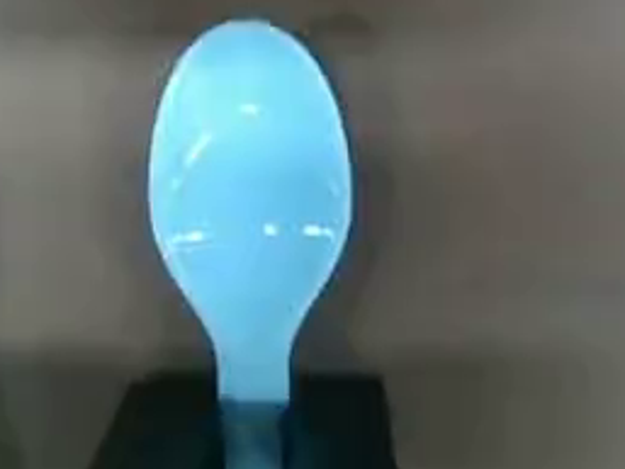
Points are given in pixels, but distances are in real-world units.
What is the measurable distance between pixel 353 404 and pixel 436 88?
0.169 ft

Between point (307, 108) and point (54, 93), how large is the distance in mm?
43

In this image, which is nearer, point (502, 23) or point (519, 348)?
point (502, 23)

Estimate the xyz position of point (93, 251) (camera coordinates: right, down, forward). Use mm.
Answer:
(-37, 3, 163)

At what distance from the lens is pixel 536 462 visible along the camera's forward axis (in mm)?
176

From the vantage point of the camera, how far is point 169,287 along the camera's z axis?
165 millimetres

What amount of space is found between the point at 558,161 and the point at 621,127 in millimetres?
12

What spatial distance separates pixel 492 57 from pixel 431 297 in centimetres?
4.3

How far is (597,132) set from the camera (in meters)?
0.153

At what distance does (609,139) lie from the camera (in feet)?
0.504

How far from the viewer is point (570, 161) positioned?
0.155m

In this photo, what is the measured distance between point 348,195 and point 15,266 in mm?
61

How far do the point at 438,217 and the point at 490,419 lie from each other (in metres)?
0.040

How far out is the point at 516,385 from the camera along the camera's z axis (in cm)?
17.0

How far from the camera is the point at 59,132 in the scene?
155 mm

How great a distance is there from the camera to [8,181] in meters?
0.158

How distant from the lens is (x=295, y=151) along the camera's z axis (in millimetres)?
142

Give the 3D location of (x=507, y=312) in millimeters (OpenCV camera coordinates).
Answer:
(34, 13, 165)

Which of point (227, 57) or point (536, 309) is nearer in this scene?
point (227, 57)

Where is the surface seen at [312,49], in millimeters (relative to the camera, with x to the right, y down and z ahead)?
(0, -30, 149)

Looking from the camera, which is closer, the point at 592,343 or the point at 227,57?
the point at 227,57
